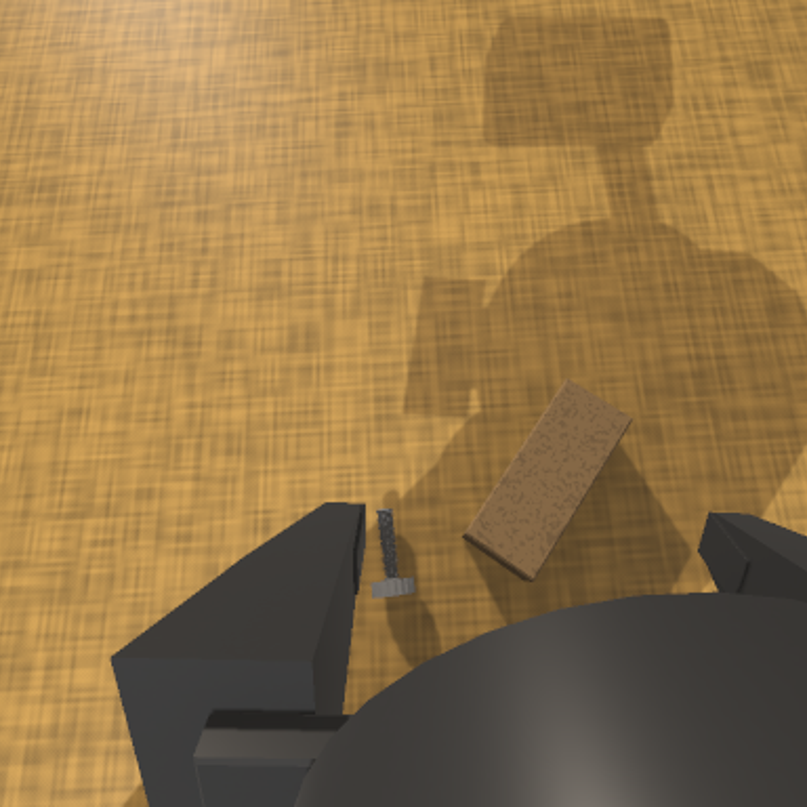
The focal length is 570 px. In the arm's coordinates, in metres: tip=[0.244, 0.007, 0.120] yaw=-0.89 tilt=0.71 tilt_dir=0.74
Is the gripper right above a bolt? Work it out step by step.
Bolt: pixel (389, 562)
Going straight down, the gripper lands at: (502, 542)
Offset right in the image: about -0.036 m
Offset up in the image: about -0.007 m
Image right, in the arm's axes = (cos(yaw), sin(yaw)) = (cos(-0.89), sin(-0.89)) = (0.629, -0.777)
Image up, in the arm's axes = (-sin(yaw), cos(yaw)) = (0.777, 0.629)
Move = offset right * image right + offset up * image up = -0.036 * (0.629, -0.777) + (-0.007) * (0.777, 0.629) = (-0.028, 0.024) m
Target = tip + move = (0.244, 0.007) + (-0.028, 0.024) = (0.216, 0.031) m
Distance to move = sqrt((-0.028)^2 + 0.024^2) = 0.037 m
Lined up (within 0.02 m)? 0.037 >= 0.02, so no
